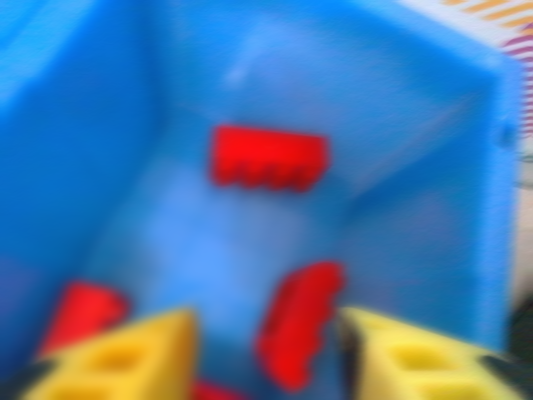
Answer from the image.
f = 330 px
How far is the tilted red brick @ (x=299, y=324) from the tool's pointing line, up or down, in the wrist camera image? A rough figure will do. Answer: 5 cm down
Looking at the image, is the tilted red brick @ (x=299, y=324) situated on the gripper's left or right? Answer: right
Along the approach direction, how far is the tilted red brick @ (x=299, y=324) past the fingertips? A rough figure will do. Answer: ~4 cm
